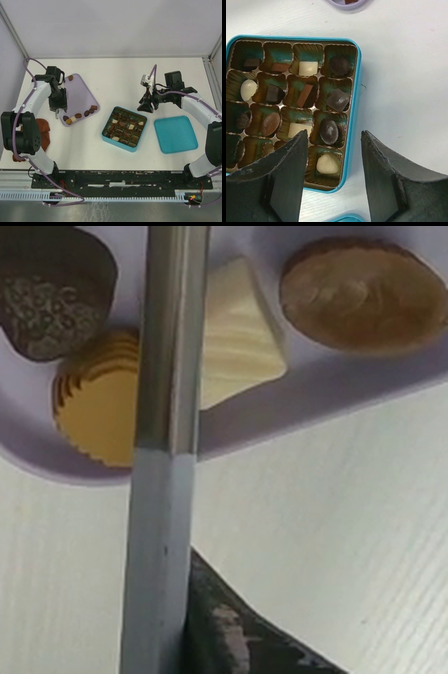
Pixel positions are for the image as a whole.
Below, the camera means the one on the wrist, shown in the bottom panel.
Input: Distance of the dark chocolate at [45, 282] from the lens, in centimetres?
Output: 18.8 centimetres.
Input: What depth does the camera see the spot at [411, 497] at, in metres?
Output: 0.268 metres.
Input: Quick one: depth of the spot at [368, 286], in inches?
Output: 7.8 inches.
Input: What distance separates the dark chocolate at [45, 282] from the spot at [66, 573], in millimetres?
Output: 108 millimetres.
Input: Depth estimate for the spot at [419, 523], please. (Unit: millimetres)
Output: 275 millimetres.
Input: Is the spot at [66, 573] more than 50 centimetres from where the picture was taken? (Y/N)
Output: N.
